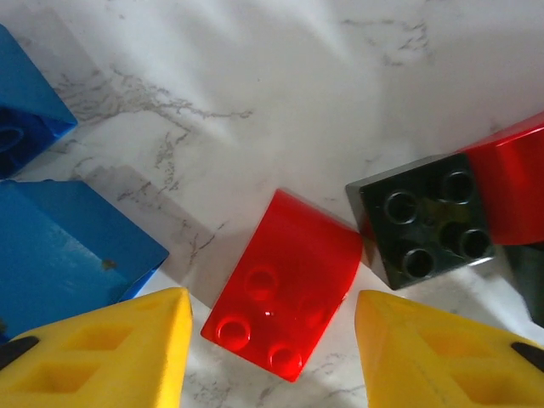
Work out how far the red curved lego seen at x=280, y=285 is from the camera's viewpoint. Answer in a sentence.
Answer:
Its depth is about 9 centimetres.
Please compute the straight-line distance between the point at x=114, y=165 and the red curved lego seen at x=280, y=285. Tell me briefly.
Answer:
roughly 7 centimetres
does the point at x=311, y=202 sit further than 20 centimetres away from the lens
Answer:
No
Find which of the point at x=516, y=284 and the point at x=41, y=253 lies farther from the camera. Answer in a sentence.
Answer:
It's the point at x=516, y=284.
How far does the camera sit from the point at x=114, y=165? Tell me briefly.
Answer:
Depth: 11 centimetres.
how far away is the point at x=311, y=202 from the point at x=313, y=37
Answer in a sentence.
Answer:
I'd say 5 centimetres.
